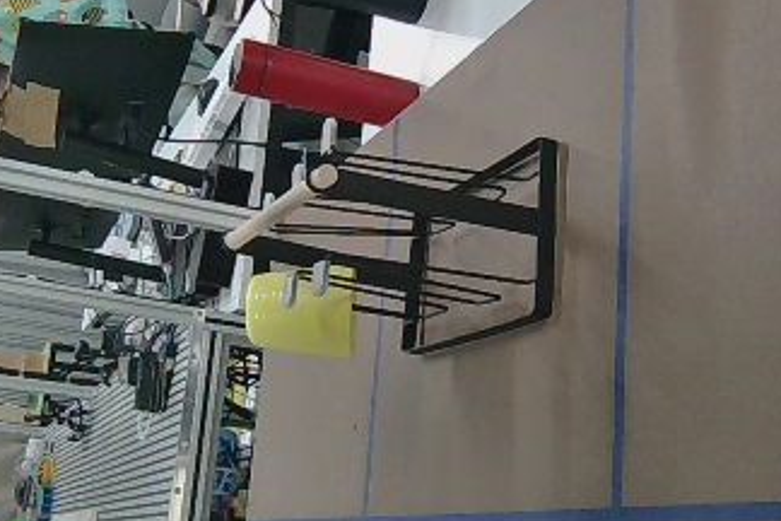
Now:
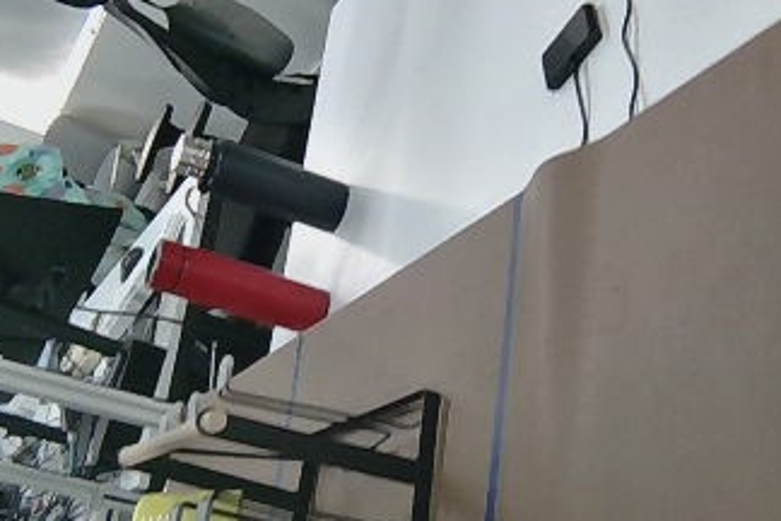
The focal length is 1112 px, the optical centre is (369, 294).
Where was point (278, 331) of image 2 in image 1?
[367, 128]
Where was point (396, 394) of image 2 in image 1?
[508, 149]
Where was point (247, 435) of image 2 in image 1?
[359, 192]
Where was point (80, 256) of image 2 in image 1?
[156, 87]
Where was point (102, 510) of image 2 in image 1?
[205, 333]
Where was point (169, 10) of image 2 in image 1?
out of view
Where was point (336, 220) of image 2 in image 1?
[418, 10]
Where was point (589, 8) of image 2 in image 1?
out of view
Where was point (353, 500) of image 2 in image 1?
[471, 264]
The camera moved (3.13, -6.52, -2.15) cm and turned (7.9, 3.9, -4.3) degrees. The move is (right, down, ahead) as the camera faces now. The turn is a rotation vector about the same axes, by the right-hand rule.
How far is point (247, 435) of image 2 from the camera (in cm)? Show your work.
In image 1: (359, 192)
Lens distortion: small
Corrected for the turn = (359, 192) rotated by (-7.9, -3.9, 4.3) degrees = (285, 342)
Disparity in y = 342 - 435 = -93 px
Pixels from centre = 342 - 294 = 48 px
Depth = (focal length * move down - pixels from centre * move ahead) / disparity = (1112 * (-6.52) - 48 * (-2.15)) / (-93) = (-7250.24 - (-103.2)) / (-93) = -7147.04 / (-93) = 76.8 cm
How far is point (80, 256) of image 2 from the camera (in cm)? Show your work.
In image 1: (156, 87)
Lens distortion: small
Corrected for the turn = (156, 87) rotated by (-7.9, -3.9, 4.3) degrees = (91, 223)
Disparity in y = 223 - 256 = -33 px
Pixels from centre = 223 - 294 = -71 px
Depth = (focal length * move down - pixels from centre * move ahead) / disparity = (1112 * (-6.52) - (-71) * (-2.15)) / (-33) = (-7250.24 - 152.65) / (-33) = -7402.89 / (-33) = 224.3 cm
